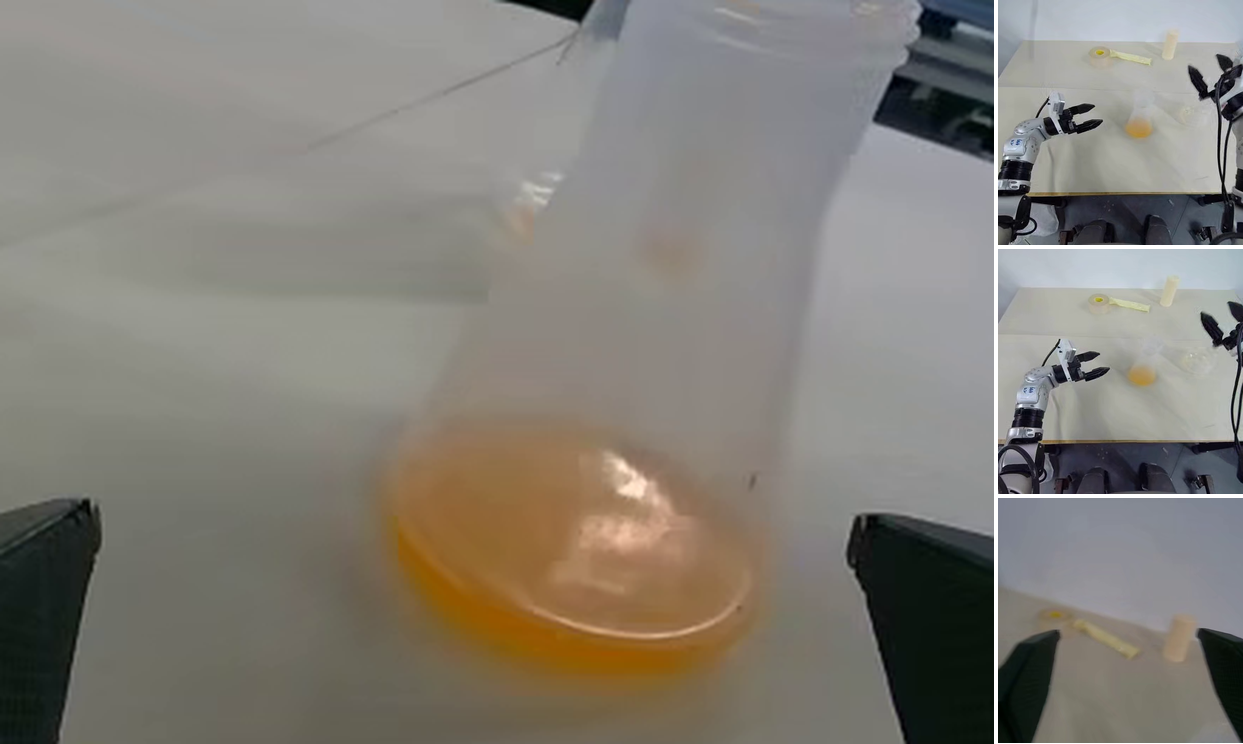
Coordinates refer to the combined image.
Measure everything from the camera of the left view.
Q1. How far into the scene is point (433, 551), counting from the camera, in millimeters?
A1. About 230 mm.

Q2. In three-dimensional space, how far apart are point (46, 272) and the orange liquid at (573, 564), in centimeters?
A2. About 18.4 cm.

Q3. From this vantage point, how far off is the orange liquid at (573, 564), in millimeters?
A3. About 232 mm.

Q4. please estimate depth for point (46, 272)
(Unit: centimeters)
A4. About 31.8 cm.

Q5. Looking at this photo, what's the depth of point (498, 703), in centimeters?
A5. About 20.6 cm.

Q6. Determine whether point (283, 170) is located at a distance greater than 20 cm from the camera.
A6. Yes.

